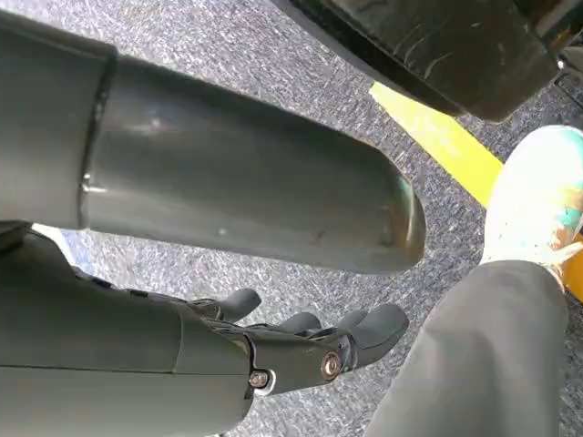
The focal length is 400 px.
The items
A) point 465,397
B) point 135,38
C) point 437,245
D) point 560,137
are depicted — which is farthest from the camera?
point 135,38

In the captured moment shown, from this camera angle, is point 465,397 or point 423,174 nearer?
point 465,397

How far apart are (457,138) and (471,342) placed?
1.241ft

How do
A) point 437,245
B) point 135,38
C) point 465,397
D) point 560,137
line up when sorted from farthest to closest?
point 135,38, point 437,245, point 560,137, point 465,397

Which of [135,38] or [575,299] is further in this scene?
[135,38]

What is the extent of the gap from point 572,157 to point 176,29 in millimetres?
1015

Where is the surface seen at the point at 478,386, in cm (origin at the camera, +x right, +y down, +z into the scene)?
(19.9, 17.9, 41.0)

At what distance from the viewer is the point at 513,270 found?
1.596 ft

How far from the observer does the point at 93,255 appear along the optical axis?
1598 mm

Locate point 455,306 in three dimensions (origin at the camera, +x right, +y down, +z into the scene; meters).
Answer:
(0.210, 0.112, 0.496)

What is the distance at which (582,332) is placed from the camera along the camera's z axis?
597 millimetres

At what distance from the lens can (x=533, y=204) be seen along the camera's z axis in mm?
551

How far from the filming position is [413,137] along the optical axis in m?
0.734

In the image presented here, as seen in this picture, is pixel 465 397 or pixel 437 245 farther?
pixel 437 245

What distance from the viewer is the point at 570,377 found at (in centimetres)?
61.6

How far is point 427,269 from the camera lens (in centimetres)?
74.9

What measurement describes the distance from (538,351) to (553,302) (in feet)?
0.231

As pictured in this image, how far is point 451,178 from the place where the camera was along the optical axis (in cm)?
70.0

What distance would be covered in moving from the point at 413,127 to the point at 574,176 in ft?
0.925

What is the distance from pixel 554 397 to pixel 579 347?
0.275 meters

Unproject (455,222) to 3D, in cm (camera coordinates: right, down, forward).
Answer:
(29.7, 0.7, 70.6)

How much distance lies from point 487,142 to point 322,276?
447mm

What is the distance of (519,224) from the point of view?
1.801 feet
